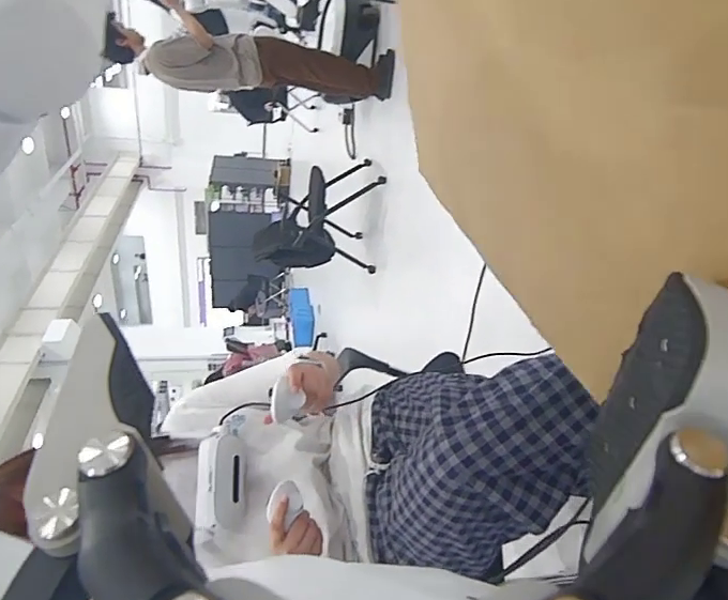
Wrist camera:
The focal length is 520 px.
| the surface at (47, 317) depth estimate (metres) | 5.831 |
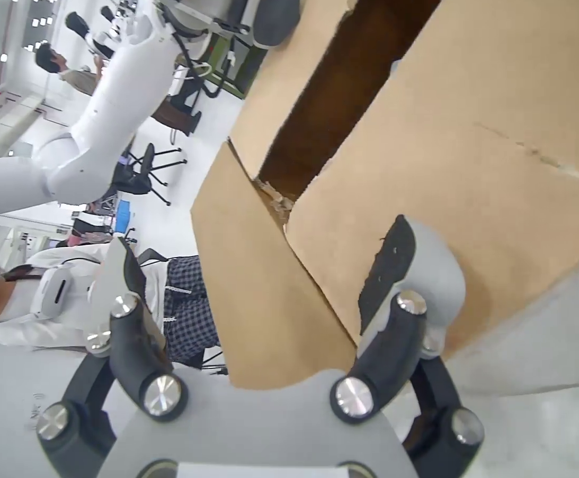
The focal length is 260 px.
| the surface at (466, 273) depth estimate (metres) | 0.105 |
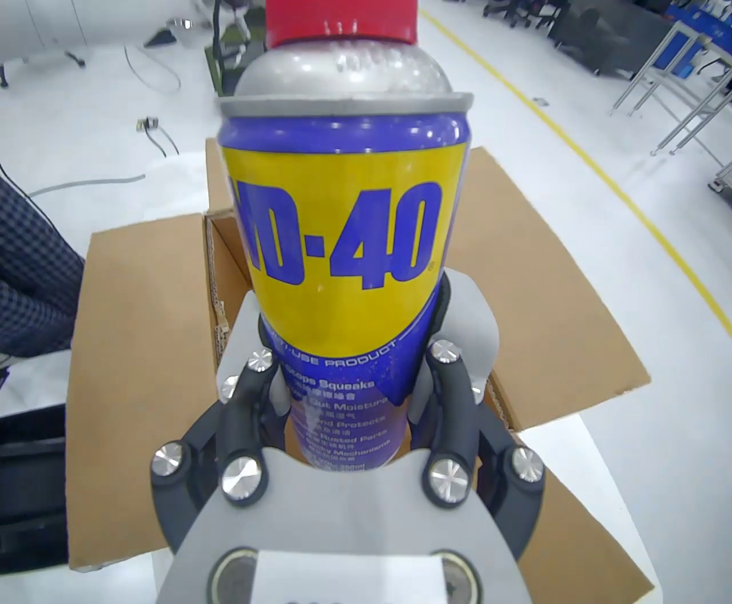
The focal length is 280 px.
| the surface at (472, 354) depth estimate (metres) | 0.087 |
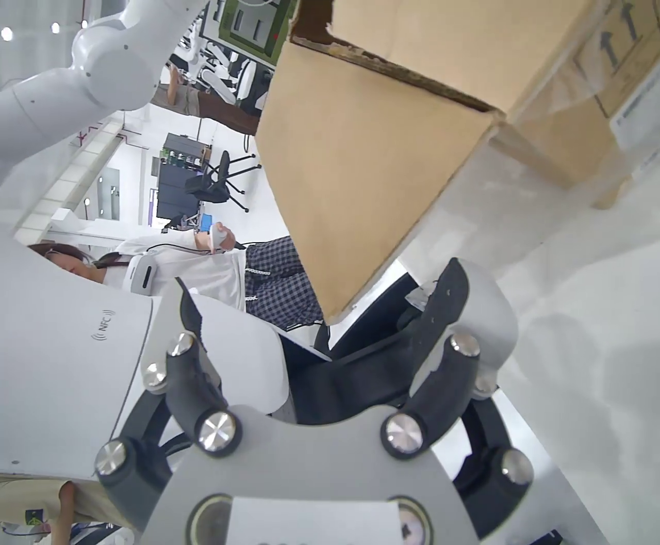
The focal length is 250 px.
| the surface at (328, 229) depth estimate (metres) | 0.158 |
